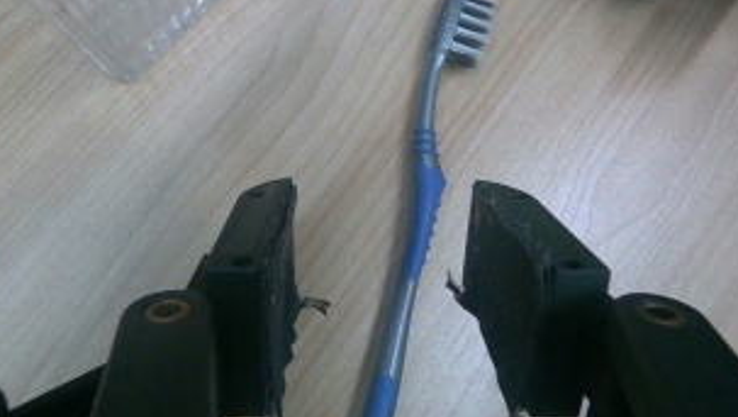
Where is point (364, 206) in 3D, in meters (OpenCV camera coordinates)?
(-0.002, -0.001, 0.181)

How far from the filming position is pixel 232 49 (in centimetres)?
18.5

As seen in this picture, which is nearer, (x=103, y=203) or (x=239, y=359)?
(x=239, y=359)

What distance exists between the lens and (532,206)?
0.321 feet

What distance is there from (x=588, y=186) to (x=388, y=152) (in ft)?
0.235

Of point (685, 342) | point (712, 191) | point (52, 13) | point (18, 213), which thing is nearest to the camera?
point (685, 342)

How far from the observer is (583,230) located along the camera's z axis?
0.618 ft

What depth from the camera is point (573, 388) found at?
8.2 cm

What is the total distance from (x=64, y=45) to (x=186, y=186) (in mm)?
68

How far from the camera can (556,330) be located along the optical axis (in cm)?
7.9

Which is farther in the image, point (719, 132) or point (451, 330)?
point (719, 132)

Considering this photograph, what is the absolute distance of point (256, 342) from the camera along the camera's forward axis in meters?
0.077

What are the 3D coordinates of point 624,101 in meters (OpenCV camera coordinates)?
(0.093, -0.039, 0.199)

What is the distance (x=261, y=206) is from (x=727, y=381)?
7.1 centimetres

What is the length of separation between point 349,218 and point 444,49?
0.066 metres

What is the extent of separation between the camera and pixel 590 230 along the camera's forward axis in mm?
189

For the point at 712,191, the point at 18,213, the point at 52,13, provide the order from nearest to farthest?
the point at 52,13
the point at 18,213
the point at 712,191

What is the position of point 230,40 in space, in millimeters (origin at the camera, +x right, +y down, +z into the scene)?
(-50, -60, 186)

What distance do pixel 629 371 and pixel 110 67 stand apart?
16.5 cm

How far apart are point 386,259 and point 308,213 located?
31 millimetres

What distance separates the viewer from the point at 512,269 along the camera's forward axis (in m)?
0.088

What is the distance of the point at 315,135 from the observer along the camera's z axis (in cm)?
18.3
